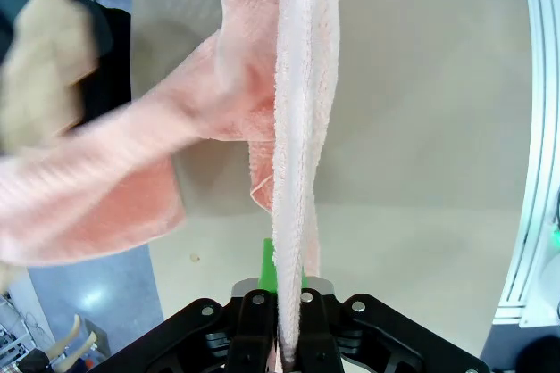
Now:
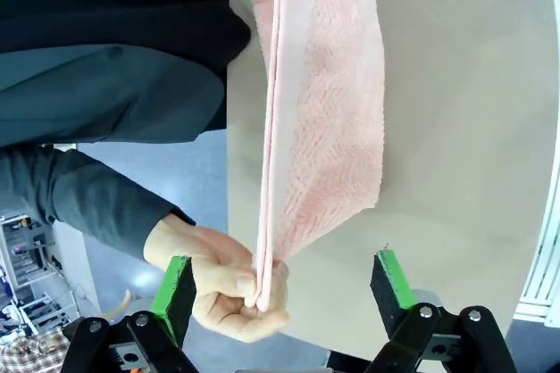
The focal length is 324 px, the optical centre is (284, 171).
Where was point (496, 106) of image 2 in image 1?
[459, 100]
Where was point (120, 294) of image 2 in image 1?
[69, 320]
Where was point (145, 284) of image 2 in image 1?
[91, 306]
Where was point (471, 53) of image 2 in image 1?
[425, 37]
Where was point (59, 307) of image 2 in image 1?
[14, 337]
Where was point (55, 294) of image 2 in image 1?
[9, 324]
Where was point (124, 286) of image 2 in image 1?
[72, 311]
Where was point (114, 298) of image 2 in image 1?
[65, 324]
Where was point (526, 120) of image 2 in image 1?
[496, 113]
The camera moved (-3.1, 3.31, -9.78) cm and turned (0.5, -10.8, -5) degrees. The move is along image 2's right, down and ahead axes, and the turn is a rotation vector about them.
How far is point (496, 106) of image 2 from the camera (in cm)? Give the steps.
Same point in image 1: (459, 100)
Lens distortion: too large to triangulate
Estimated depth ~ 40.4 cm
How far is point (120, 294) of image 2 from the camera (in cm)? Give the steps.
Same point in image 1: (69, 320)
Lens distortion: too large to triangulate
Estimated depth ~ 279.1 cm
